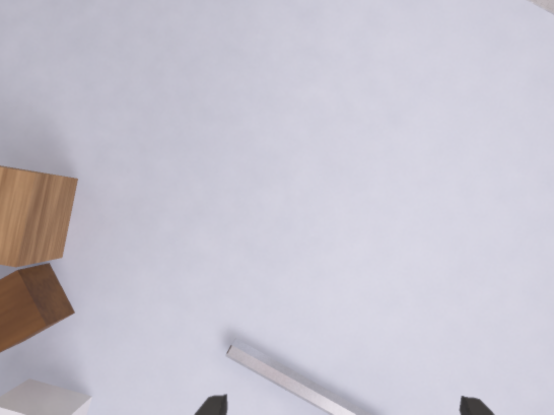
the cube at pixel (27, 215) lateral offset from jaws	12 centimetres left
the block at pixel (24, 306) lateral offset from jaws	13 centimetres left
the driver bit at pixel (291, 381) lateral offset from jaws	2 centimetres left
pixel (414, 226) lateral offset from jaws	4 centimetres right
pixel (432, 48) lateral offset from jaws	5 centimetres right
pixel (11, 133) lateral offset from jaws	15 centimetres left
